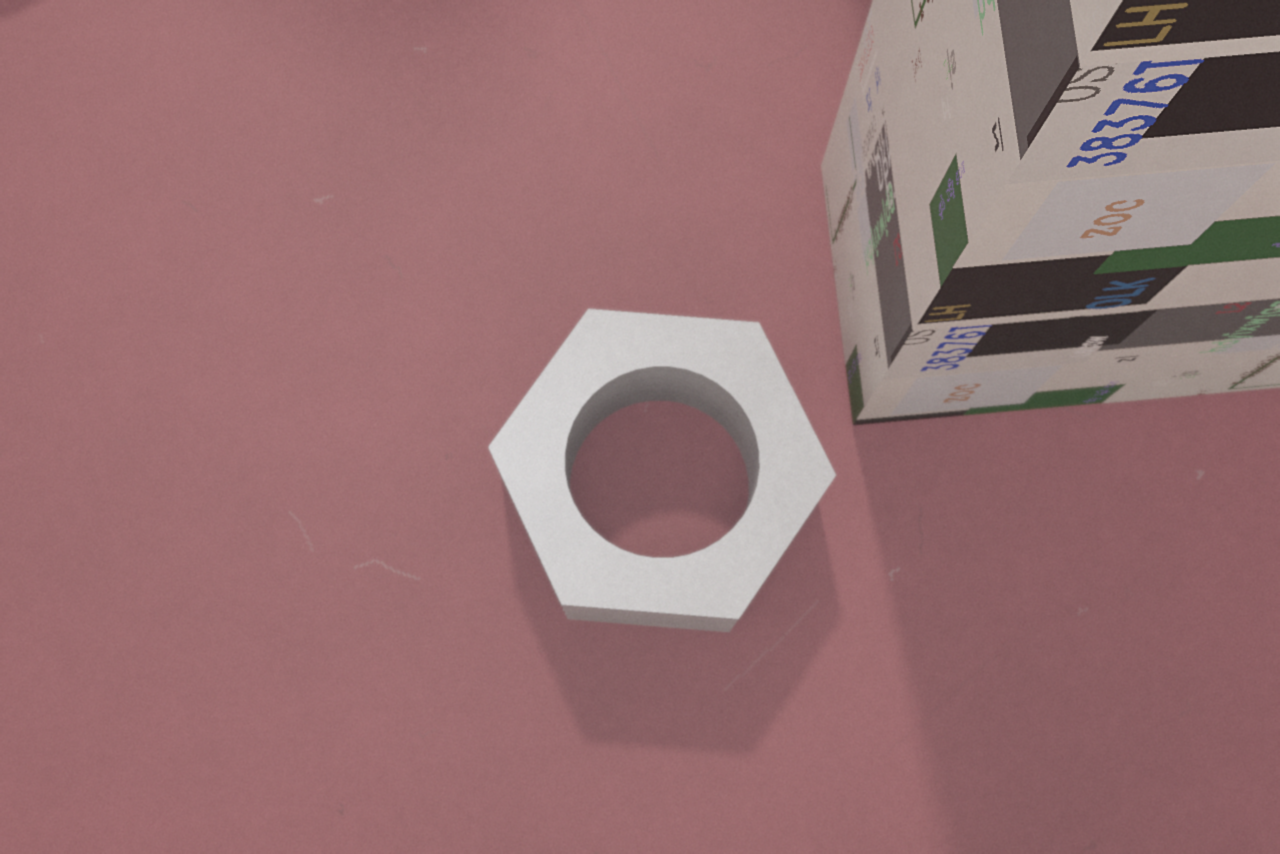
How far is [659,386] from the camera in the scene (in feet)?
0.749

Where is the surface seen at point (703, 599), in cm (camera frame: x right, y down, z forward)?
(0.8, 2.2, 21.1)

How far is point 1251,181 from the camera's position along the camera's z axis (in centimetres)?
14.5

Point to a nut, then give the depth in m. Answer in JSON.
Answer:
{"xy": [699, 379], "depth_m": 0.220}

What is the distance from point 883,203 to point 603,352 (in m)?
0.043

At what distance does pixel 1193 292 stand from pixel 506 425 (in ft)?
0.280

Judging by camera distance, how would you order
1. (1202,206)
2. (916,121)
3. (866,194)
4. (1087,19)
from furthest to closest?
(866,194), (916,121), (1202,206), (1087,19)

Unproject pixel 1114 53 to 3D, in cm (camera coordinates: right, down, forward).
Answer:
(3.2, -2.6, 11.5)

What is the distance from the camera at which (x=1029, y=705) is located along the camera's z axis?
229 mm

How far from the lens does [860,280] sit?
218mm

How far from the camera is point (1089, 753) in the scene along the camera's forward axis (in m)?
0.227

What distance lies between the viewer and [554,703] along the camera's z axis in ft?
0.749

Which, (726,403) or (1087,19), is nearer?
(1087,19)

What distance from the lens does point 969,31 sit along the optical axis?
5.81 inches

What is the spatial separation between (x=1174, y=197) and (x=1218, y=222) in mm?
11

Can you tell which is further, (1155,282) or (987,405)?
(987,405)

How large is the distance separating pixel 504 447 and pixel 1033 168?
0.313 feet

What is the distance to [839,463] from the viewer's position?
23.5 centimetres
